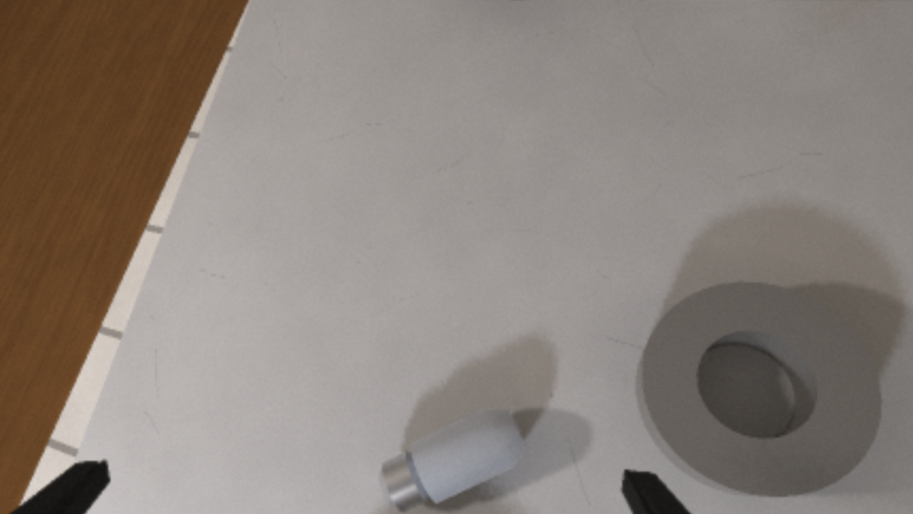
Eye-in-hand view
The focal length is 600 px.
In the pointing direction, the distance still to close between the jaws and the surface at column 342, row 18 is 216mm.
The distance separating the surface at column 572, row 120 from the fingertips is 177mm.
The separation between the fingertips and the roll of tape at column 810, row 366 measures 139mm.
